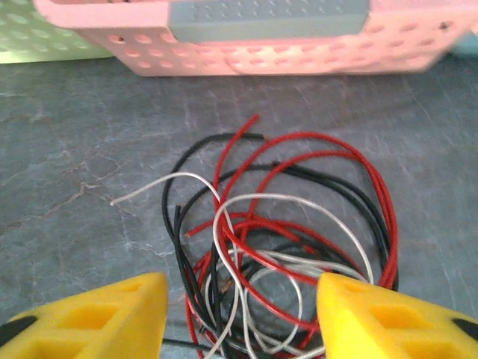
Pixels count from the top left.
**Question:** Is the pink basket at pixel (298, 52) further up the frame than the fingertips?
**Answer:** Yes

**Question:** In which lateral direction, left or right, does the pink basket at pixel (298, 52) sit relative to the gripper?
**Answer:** Right

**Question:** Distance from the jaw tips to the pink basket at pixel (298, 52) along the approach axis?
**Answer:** 10.4 cm

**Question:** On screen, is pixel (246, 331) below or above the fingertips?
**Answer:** Below

